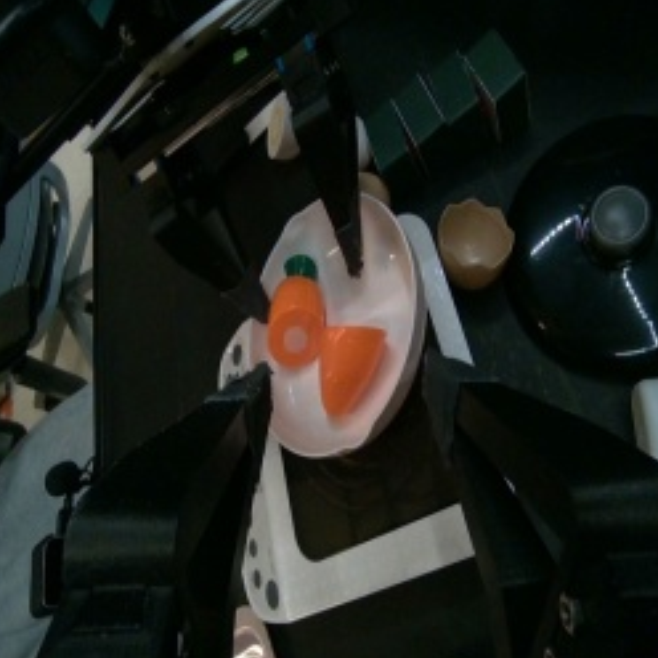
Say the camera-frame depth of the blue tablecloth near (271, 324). I can't tell, because I don't see any blue tablecloth.
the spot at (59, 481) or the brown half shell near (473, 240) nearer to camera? the brown half shell near (473, 240)
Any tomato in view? nope
